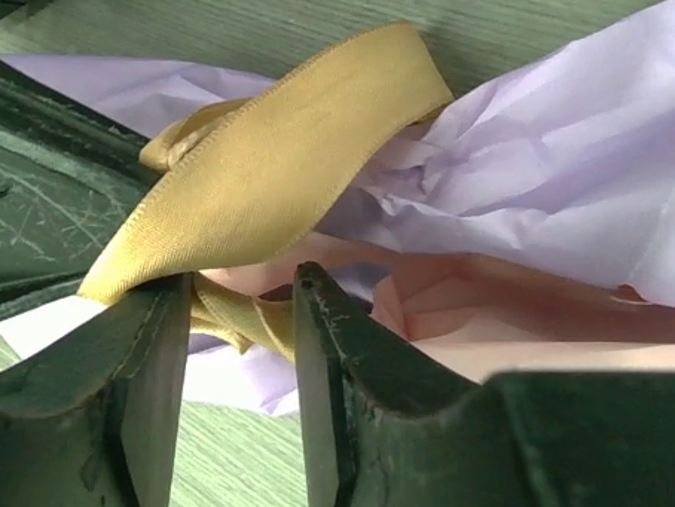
Laterally, the tan satin ribbon lies away from the gripper tips by 0.4 cm right.
